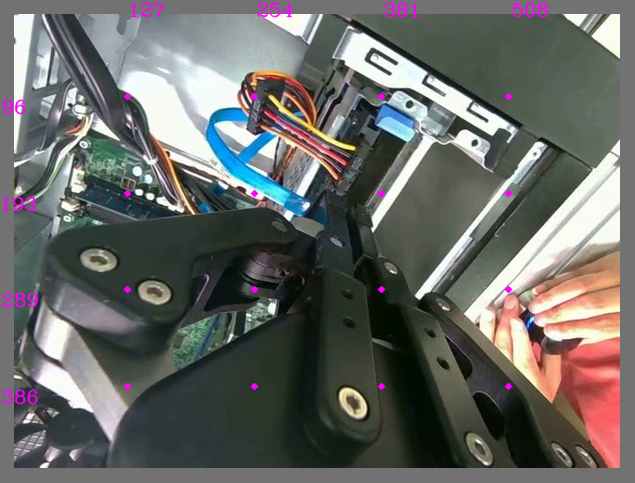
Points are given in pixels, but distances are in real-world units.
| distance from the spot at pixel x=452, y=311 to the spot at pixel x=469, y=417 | 53 millimetres |
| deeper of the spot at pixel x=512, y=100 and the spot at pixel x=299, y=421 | the spot at pixel x=512, y=100 |
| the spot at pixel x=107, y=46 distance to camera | 223 millimetres |
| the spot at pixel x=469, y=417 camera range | 72 millimetres |
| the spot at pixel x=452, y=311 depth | 122 millimetres |
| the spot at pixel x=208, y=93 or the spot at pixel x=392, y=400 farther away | the spot at pixel x=208, y=93 |
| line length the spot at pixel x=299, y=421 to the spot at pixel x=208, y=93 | 286 millimetres |
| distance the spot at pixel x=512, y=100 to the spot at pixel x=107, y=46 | 225 millimetres |
